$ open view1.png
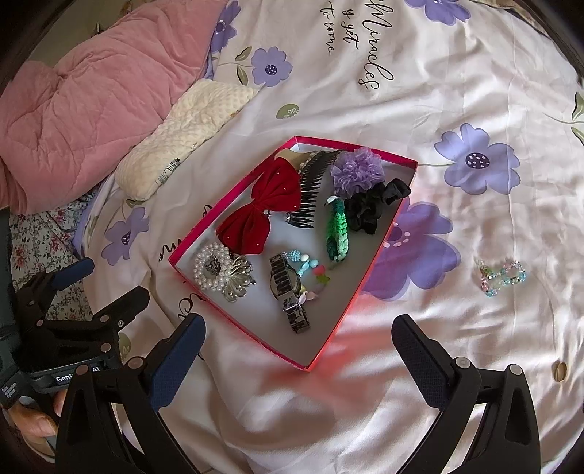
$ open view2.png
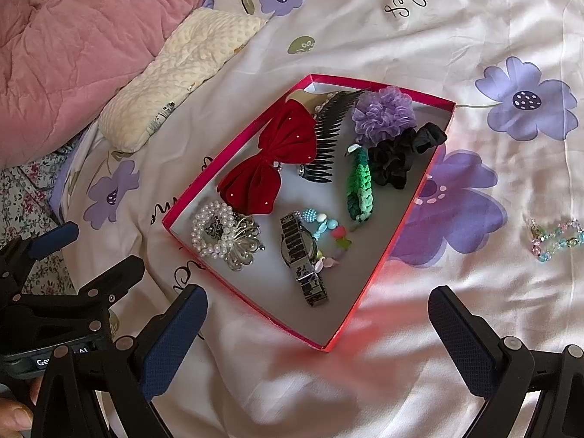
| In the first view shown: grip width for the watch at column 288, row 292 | 2.5 cm |
